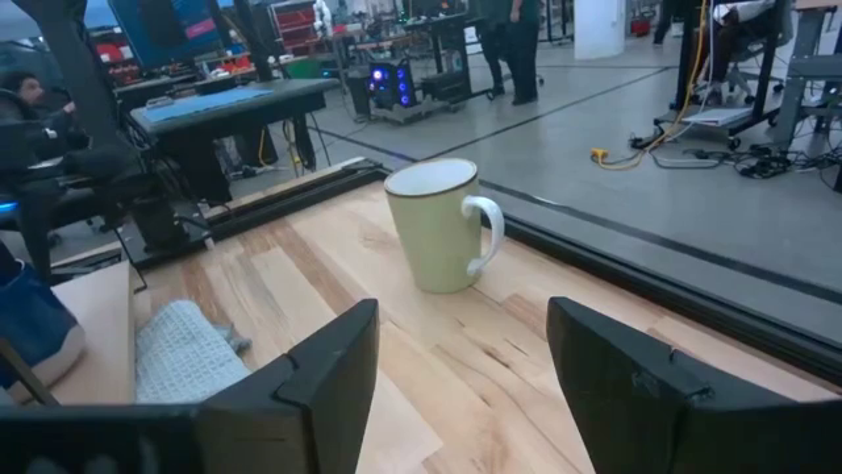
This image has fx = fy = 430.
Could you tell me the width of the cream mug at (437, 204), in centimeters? 10.3 cm
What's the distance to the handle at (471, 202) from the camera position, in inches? 15.5 in
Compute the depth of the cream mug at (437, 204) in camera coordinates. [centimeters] 39.0 cm
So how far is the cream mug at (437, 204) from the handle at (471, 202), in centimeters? 3.2 cm
